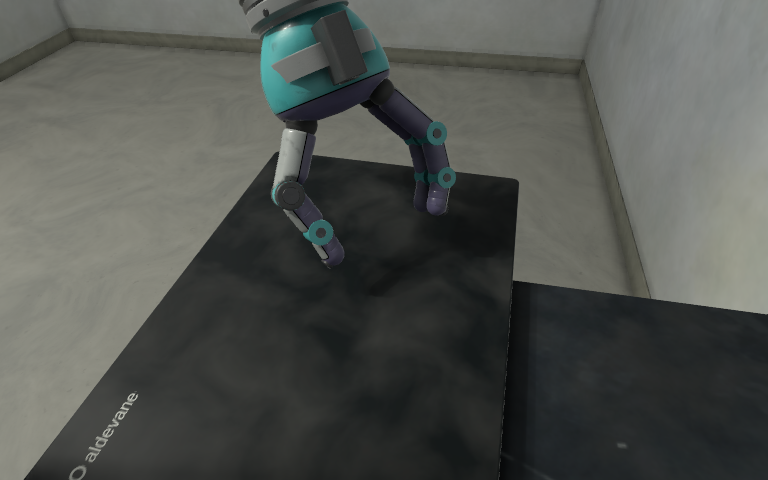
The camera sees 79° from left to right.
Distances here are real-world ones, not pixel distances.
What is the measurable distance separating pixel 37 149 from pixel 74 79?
0.68m

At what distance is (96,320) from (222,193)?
58.5 centimetres

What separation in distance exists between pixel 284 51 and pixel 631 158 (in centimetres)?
146.4

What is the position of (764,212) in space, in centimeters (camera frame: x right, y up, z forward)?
(64.2, 4.6, 78.2)

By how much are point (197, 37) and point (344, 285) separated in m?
2.73

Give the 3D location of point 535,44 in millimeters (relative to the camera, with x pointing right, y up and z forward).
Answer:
(737, 951, 2256)

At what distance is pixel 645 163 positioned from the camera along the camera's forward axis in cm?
132.6

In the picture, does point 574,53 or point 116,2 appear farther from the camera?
point 116,2

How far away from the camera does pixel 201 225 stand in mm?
1515

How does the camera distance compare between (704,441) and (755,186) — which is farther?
(755,186)

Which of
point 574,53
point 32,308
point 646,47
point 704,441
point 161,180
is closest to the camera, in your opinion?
point 704,441

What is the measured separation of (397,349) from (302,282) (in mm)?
84

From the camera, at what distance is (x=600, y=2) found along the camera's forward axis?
2.08 m

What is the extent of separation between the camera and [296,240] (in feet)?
1.15

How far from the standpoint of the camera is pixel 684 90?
3.733 feet

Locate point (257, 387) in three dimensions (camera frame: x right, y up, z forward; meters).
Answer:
(-0.071, -0.083, 0.261)

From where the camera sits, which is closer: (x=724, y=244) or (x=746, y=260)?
(x=746, y=260)

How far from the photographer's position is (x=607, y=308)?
1.050 ft

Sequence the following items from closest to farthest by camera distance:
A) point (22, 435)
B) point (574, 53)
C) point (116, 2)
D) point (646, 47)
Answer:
point (22, 435)
point (646, 47)
point (574, 53)
point (116, 2)

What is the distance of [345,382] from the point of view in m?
0.26

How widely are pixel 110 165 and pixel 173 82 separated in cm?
72.6

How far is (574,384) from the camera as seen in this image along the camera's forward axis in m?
0.28

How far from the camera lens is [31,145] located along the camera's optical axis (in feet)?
6.21
